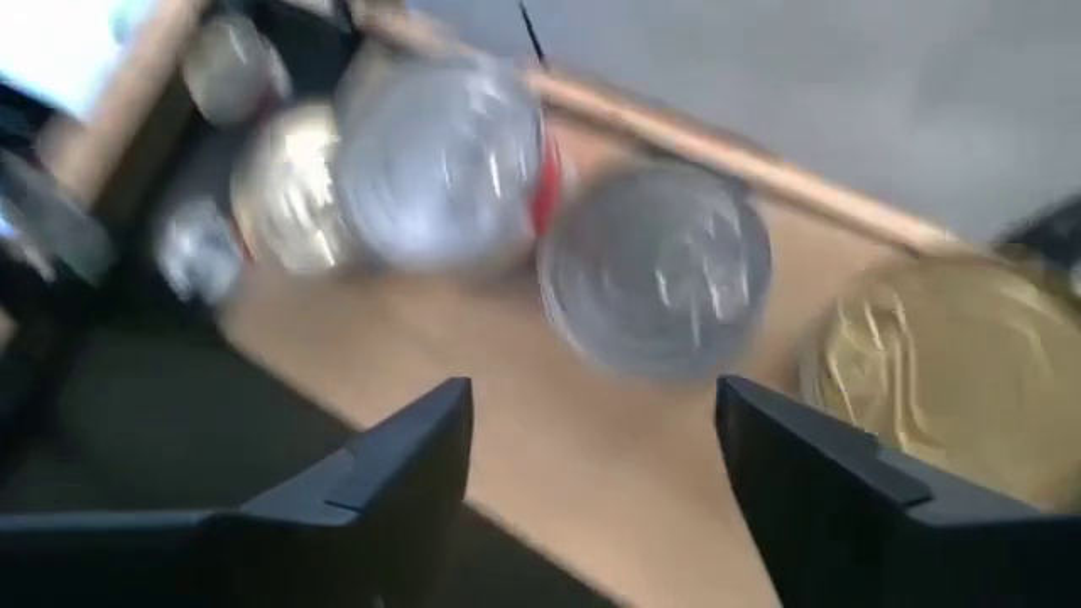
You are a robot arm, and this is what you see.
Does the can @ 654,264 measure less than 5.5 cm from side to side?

no

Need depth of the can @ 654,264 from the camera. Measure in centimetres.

20.6

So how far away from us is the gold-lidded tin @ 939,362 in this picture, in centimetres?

17.5

